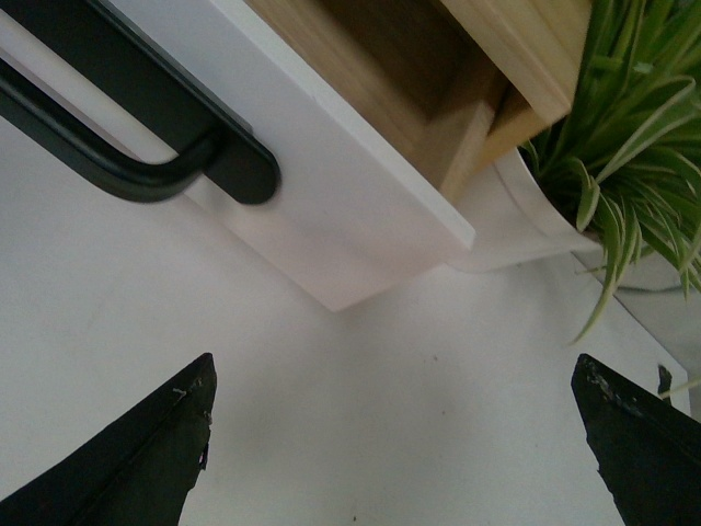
Which of the gripper's sides, left or right, faces the plant at x=617, y=164 from the wrist camera's view? -> Right
In the camera's view, would moving the gripper a little to the left bring it sideways nearer to the plant at x=617, y=164? -> No
